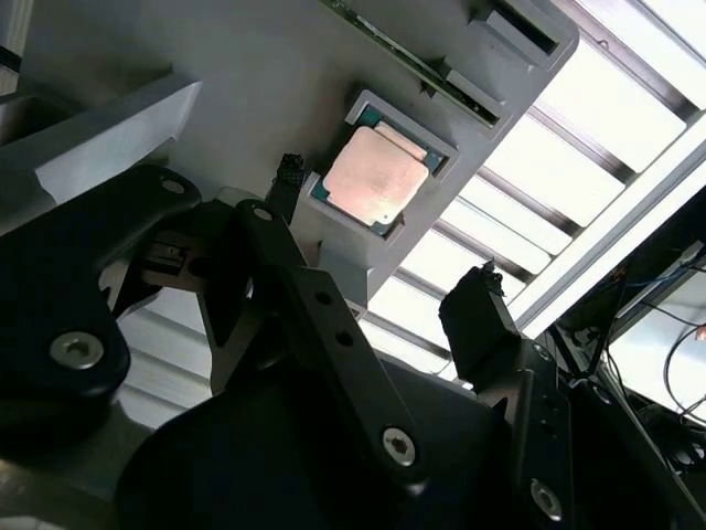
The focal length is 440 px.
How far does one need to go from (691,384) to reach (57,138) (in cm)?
169.4

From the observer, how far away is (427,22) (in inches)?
7.69

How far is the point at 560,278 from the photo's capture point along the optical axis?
277mm

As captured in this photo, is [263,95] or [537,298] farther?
[537,298]

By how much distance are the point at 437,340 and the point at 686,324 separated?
1240 millimetres

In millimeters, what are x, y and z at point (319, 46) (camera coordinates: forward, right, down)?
(201, -15, -100)

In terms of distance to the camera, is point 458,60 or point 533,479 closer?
point 533,479

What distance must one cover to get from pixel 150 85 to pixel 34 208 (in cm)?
10.4

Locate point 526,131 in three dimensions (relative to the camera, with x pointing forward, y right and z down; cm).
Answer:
(22.7, 9.2, -6.8)

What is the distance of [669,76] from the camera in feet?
0.697

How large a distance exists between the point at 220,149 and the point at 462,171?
12.8cm

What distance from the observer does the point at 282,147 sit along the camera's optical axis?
227 mm

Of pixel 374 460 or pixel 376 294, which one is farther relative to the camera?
pixel 376 294

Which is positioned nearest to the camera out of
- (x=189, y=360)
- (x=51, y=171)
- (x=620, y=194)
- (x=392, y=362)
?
(x=392, y=362)

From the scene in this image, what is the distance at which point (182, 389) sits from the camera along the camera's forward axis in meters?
0.336

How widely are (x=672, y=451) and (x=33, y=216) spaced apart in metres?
2.046

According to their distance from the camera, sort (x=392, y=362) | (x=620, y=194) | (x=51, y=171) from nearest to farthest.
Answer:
(x=392, y=362)
(x=51, y=171)
(x=620, y=194)

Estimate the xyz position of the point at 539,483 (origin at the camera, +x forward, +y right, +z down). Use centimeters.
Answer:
(6.9, 3.0, 3.5)

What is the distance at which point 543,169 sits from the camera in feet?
0.781

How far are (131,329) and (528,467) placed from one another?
11.71 inches

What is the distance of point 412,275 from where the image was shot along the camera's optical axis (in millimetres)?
278

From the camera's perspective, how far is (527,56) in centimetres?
18.2

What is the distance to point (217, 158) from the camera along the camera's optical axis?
0.231 meters
